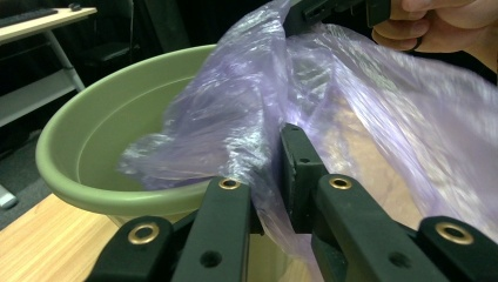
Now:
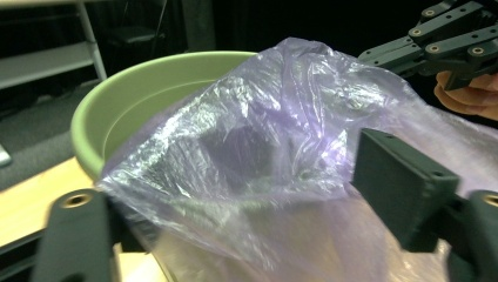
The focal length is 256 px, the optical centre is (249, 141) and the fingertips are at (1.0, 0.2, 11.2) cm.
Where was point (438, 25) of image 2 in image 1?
out of view
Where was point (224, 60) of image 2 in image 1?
[188, 57]
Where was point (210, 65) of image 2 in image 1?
[176, 64]
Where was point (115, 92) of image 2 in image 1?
[84, 108]
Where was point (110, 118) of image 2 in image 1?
[78, 137]
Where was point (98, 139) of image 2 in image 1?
[66, 160]
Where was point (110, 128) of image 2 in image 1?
[82, 148]
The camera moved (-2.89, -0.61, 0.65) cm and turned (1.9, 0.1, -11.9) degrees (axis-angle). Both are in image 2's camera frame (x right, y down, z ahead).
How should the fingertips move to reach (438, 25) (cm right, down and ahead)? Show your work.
Same point in image 1: out of view, so can't triangulate
Depth by eye: about 17.9 cm
Right of the camera: about 13.4 cm
Down from the camera: about -8.2 cm
Offset = (right, down, depth) - fingertips = (13.4, -8.2, 17.9) - (1.0, 0.2, 11.2) = (12.4, -8.4, 6.7) cm
If I closed now, would that point be between the fingertips? no
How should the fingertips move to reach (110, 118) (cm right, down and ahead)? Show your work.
Same point in image 1: (78, 137)
Lens distortion: small
With the camera's turn undone = (78, 137) rotated by (-1.9, -0.1, 11.9) degrees = (81, 110)
Parallax in x = 81 - 110 = -29 px
Pixels from centre = 81 - 249 = -168 px
Depth = (focal length * move right - pixels from centre * move ahead) / parallax = (256 * (-2.89) - (-168) * 0.65) / (-29) = (-739.84 - (-109.2)) / (-29) = -630.64 / (-29) = 21.7 cm
Right of the camera = (x - centre x) * depth / focal length = (110 - 249) * 21.7 / 256 = -11.8 cm
Down from the camera = (y - centre y) * depth / focal length = (118 - 141) * 21.7 / 256 = -1.9 cm
Offset = (right, down, depth) - fingertips = (-11.8, -1.9, 21.7) - (1.0, 0.2, 11.2) = (-12.8, -2.1, 10.5) cm
If I closed now, would that point be between the fingertips? no
